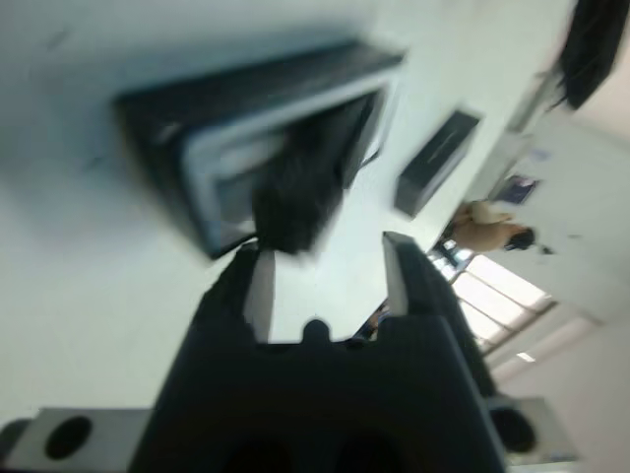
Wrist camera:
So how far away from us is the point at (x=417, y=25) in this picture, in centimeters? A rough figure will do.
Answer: 15 cm.
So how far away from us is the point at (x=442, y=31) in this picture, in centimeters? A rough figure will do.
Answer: 17 cm.
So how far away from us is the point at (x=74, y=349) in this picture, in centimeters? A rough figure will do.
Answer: 10 cm.
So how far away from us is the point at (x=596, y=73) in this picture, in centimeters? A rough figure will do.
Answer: 18 cm.
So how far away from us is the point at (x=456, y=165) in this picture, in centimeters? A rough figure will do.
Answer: 32 cm.
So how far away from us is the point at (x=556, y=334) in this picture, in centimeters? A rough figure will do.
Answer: 408 cm.
